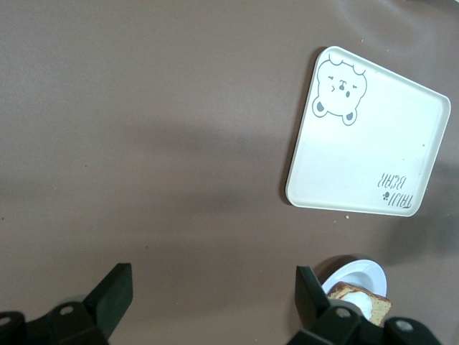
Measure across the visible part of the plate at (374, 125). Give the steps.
Actual size ≈ 26.8 cm
Opposite edges: (352, 211), (387, 70)
Size in pixels = √((387 − 352)² + (211 − 70)²) = 145 px
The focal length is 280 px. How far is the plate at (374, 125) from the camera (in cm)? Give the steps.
Depth = focal length × actual size / size in pixels = 280 × 26.8 / 145 = 51.8 cm
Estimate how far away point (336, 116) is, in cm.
47.8
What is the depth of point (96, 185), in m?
0.348
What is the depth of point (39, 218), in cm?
32.9
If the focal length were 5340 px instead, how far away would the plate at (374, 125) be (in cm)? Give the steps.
Depth = focal length × actual size / size in pixels = 5340 × 26.8 / 145 = 987.0 cm
